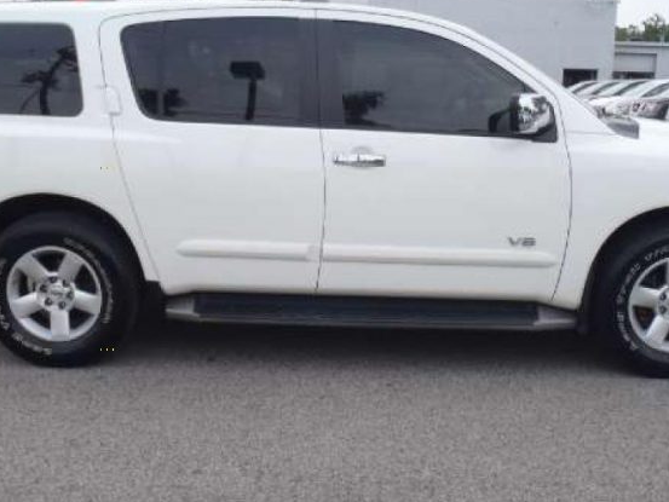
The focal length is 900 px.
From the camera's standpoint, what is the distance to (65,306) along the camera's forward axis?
492 centimetres

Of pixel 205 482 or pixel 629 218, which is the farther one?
pixel 629 218

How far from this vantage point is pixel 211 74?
15.8ft

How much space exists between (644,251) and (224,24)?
252cm

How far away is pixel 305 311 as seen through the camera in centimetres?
490

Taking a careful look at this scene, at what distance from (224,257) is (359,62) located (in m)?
1.26

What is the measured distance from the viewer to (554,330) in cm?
530

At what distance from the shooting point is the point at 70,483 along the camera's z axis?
358 centimetres

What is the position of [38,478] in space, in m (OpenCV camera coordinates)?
(-1.19, 0.92, 3.62)

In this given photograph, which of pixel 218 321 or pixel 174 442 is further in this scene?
pixel 218 321

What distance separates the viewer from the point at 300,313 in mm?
4886

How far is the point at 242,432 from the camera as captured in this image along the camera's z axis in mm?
4114

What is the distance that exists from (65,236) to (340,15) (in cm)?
188

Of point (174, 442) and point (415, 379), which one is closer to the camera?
point (174, 442)

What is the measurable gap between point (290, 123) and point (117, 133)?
0.91 meters

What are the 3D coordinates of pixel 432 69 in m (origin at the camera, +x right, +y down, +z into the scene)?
(0.52, -0.96, 4.81)

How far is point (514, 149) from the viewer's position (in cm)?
472

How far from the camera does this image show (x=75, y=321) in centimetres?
499

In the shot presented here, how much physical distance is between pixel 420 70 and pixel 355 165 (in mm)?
619

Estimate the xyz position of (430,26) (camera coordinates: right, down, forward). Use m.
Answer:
(0.51, -1.19, 4.85)

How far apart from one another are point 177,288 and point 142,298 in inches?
9.7
